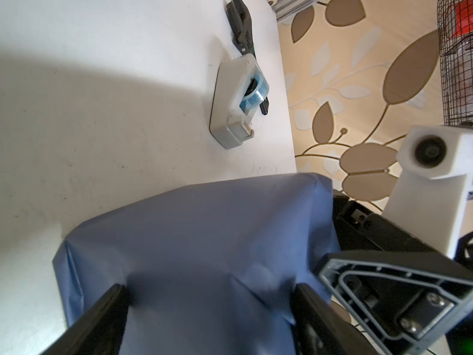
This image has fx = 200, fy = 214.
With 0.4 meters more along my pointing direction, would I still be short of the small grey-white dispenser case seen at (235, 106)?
no
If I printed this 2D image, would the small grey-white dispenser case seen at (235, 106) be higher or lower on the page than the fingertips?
higher
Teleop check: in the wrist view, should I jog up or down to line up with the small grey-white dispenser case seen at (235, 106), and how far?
0.05 meters up
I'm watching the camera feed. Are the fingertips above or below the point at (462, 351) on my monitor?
above
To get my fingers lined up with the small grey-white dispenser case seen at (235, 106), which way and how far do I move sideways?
0.03 meters to the right
